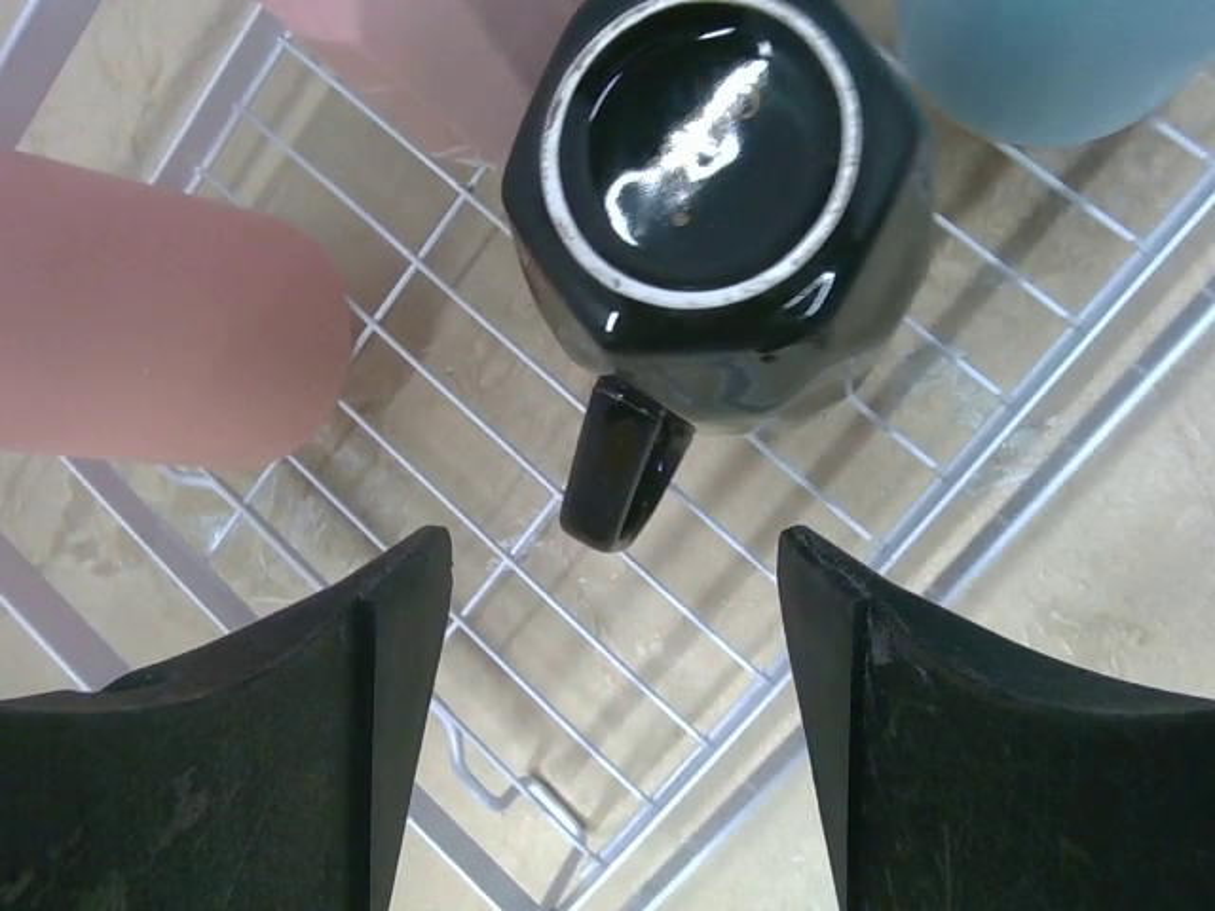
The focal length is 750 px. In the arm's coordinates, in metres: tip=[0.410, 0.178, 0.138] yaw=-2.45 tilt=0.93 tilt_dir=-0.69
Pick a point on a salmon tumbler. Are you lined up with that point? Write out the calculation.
Salmon tumbler: at (152, 314)
Spot straight below the gripper: (695, 517)
Offset right in the picture: about -0.114 m
Offset up in the picture: about 0.054 m
Picture right, in the arm's axes = (cos(yaw), sin(yaw)) = (cos(-2.45), sin(-2.45)) = (-0.770, -0.638)
Picture up, in the arm's axes = (-sin(yaw), cos(yaw)) = (0.638, -0.770)
Move = offset right * picture right + offset up * picture up = -0.114 * (-0.770, -0.638) + 0.054 * (0.638, -0.770) = (0.122, 0.031) m
Goal = tip + move = (0.410, 0.178) + (0.122, 0.031) = (0.532, 0.209) m
Distance to move = sqrt(0.122^2 + 0.031^2) = 0.126 m
Lined up (within 0.02 m)? 0.126 >= 0.02, so no
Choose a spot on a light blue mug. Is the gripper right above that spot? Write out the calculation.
Light blue mug: at (1054, 67)
Spot straight below the gripper: (695, 517)
Offset right in the picture: about 0.092 m
Offset up in the picture: about 0.105 m
Picture right, in the arm's axes = (cos(yaw), sin(yaw)) = (cos(-2.45), sin(-2.45)) = (-0.770, -0.638)
Picture up, in the arm's axes = (-sin(yaw), cos(yaw)) = (0.638, -0.770)
Move = offset right * picture right + offset up * picture up = 0.092 * (-0.770, -0.638) + 0.105 * (0.638, -0.770) = (-0.004, -0.140) m
Goal = tip + move = (0.410, 0.178) + (-0.004, -0.140) = (0.406, 0.038) m
Distance to move = sqrt((-0.004)^2 + (-0.140)^2) = 0.140 m
Lined up (within 0.02 m)? 0.140 >= 0.02, so no
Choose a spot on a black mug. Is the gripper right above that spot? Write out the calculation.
Black mug: at (712, 181)
Spot straight below the gripper: (695, 517)
Offset right in the picture: about 0.025 m
Offset up in the picture: about 0.058 m
Picture right, in the arm's axes = (cos(yaw), sin(yaw)) = (cos(-2.45), sin(-2.45)) = (-0.770, -0.638)
Picture up, in the arm's axes = (-sin(yaw), cos(yaw)) = (0.638, -0.770)
Move = offset right * picture right + offset up * picture up = 0.025 * (-0.770, -0.638) + 0.058 * (0.638, -0.770) = (0.018, -0.061) m
Goal = tip + move = (0.410, 0.178) + (0.018, -0.061) = (0.428, 0.117) m
Distance to move = sqrt(0.018^2 + (-0.061)^2) = 0.064 m
Lined up (within 0.02 m)? 0.064 >= 0.02, so no
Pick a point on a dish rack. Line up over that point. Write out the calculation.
Dish rack: at (494, 625)
Spot straight below the gripper: (695, 517)
Offset right in the picture: about -0.081 m
Offset up in the picture: about -0.043 m
Picture right, in the arm's axes = (cos(yaw), sin(yaw)) = (cos(-2.45), sin(-2.45)) = (-0.770, -0.638)
Picture up, in the arm's axes = (-sin(yaw), cos(yaw)) = (0.638, -0.770)
Move = offset right * picture right + offset up * picture up = -0.081 * (-0.770, -0.638) + (-0.043) * (0.638, -0.770) = (0.035, 0.085) m
Goal = tip + move = (0.410, 0.178) + (0.035, 0.085) = (0.445, 0.263) m
Distance to move = sqrt(0.035^2 + 0.085^2) = 0.092 m
Lined up already (within 0.02 m)? 0.092 >= 0.02, so no
